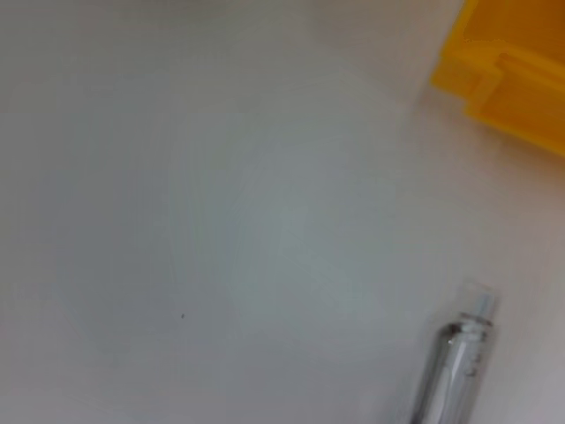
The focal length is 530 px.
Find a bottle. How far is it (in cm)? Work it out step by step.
Position in the image: (455, 361)
Edges: (431, 351), (483, 366)
Span in the image = √((483 − 431)² + (366 − 351)²) = 54 px
Real span ≈ 1.9 cm
Distance from the camera = focal length × real span / span in the image = 530 × 1.9 / 54 = 18.6 cm
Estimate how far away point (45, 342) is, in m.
0.19
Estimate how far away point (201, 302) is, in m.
0.20
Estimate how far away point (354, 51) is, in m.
0.21
